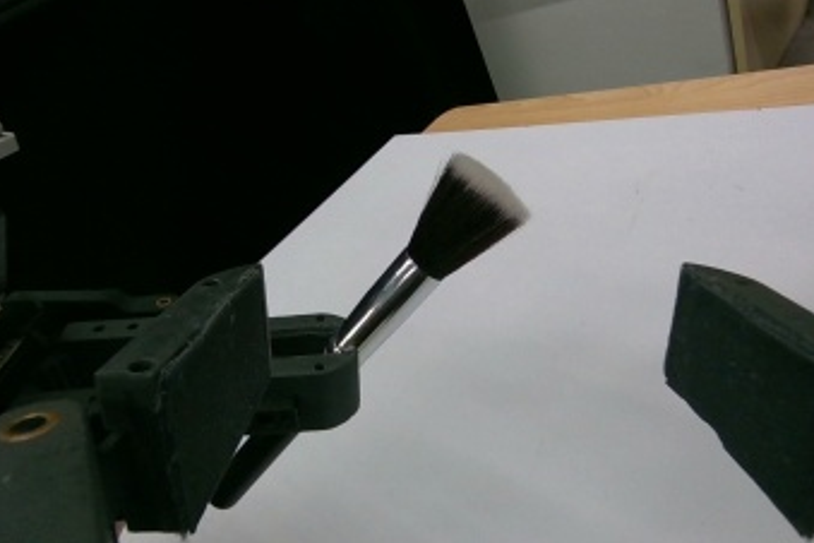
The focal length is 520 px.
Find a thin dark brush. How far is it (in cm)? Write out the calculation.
Location: (474, 212)
Endpoints: (416, 262), (499, 179)
Span in pixels = sqrt((499 - 416)^2 + (262 - 179)^2) = 117 px
Physical span ≈ 3.1 cm
Distance from the camera = focal length * physical span / span in pixels = 520 * 3.1 / 117 = 13.8 cm
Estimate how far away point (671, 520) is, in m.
0.200
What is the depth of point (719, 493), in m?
0.199
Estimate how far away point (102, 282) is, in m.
1.058
